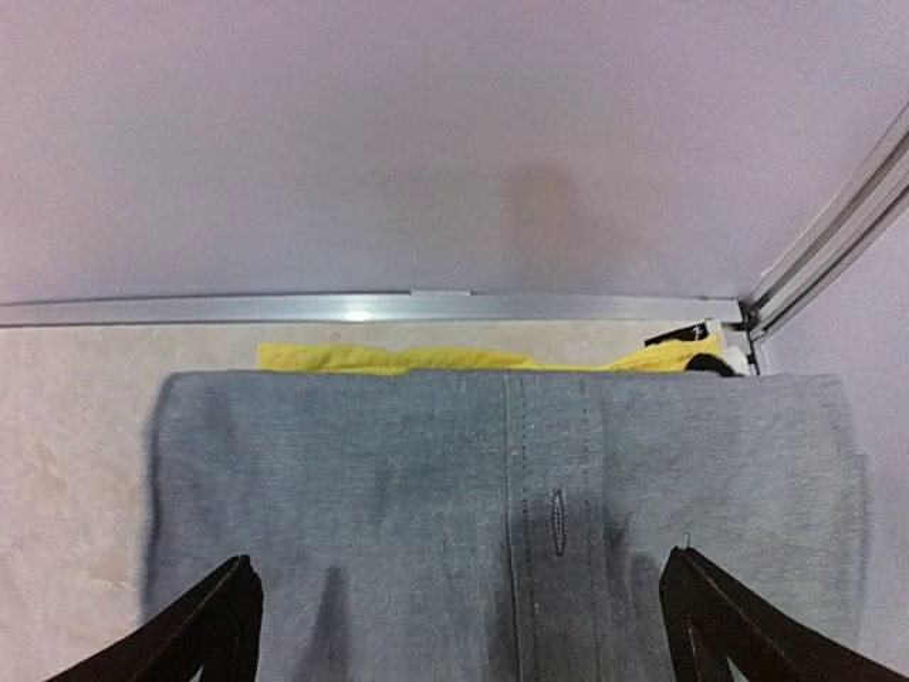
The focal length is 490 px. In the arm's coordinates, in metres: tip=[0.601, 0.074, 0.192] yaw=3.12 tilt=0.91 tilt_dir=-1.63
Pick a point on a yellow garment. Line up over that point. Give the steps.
Yellow garment: at (338, 358)
Going straight down, the gripper lands at: (455, 582)
Error right in the image ≈ -0.048 m
Error up in the image ≈ 0.091 m
Image right, in the arm's axes = (cos(yaw), sin(yaw)) = (cos(3.12), sin(3.12)) = (-1.000, 0.022)
Image up, in the arm's axes = (-sin(yaw), cos(yaw)) = (-0.022, -1.000)
Move = error right × image right + error up × image up = -0.048 × (-1.000, 0.022) + 0.091 × (-0.022, -1.000) = (0.046, -0.092) m
Target = tip + move = (0.601, 0.074) + (0.046, -0.092) = (0.647, -0.018) m
Distance to move = √(0.046² + (-0.092)²) = 0.103 m
Lined up already (within 0.02 m)? 0.103 ≥ 0.02, so no
